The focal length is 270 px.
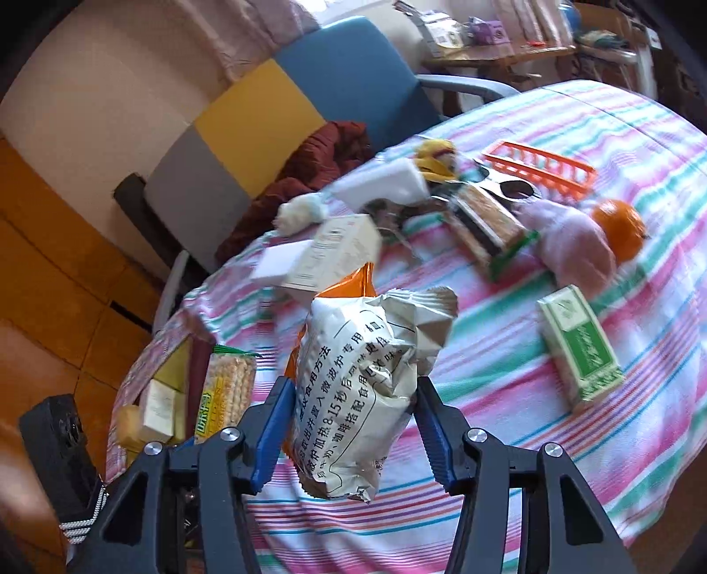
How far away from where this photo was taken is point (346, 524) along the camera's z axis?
0.148 meters

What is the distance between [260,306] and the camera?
0.350 m

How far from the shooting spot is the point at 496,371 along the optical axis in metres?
0.161

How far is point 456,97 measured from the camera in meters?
0.908

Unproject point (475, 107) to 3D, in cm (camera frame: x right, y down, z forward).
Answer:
(61.7, -101.8, 97.7)

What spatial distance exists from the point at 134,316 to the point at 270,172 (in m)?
0.983

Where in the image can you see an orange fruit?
[619, 230]

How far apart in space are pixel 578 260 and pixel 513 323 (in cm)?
6.7

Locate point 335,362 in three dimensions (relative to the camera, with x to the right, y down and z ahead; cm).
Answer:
(-0.5, 1.7, 9.0)

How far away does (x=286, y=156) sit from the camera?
808 millimetres

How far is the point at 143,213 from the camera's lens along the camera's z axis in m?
0.890

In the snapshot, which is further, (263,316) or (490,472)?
(263,316)

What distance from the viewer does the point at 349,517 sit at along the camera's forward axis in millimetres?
152

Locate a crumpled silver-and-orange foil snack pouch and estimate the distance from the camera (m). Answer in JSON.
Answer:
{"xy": [367, 389], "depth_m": 0.089}

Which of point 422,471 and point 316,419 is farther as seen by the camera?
point 422,471

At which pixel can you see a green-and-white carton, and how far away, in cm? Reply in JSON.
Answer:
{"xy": [579, 347], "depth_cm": 11.1}

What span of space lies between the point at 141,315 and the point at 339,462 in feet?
4.823

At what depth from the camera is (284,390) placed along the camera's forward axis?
0.338 ft

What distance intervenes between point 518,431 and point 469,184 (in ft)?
0.738

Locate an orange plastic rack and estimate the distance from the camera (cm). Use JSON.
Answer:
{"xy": [539, 170], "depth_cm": 20.1}
